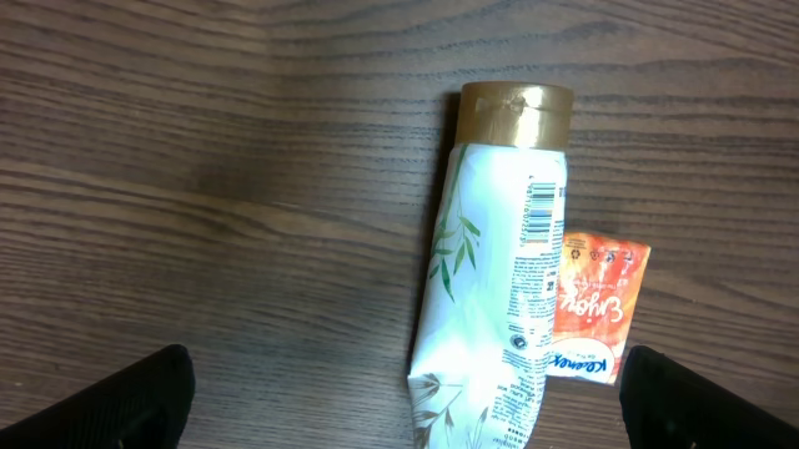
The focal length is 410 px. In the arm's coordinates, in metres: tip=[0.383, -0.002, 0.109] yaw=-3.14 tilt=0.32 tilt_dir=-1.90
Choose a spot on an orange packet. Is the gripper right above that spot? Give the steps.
Orange packet: pixel (603, 262)
Spot straight below the gripper: (376, 255)
Error right in the image ≈ 0.106 m
Error up in the image ≈ 0.002 m
Image right, in the arm's axes = (cos(yaw), sin(yaw)) = (cos(-3.14), sin(-3.14)) = (-1.000, -0.002)
Image up, in the arm's axes = (-sin(yaw), cos(yaw)) = (0.002, -1.000)
Move = error right · image right + error up · image up = 0.106 · (-1.000, -0.002) + 0.002 · (0.002, -1.000) = (-0.106, -0.002) m
New position = tip + move = (0.383, -0.002) + (-0.106, -0.002) = (0.277, -0.004) m
Length of the move = √((-0.106)² + (-0.002)²) = 0.106 m
Lined up (within 0.02 m)? 0.106 ≥ 0.02, so no
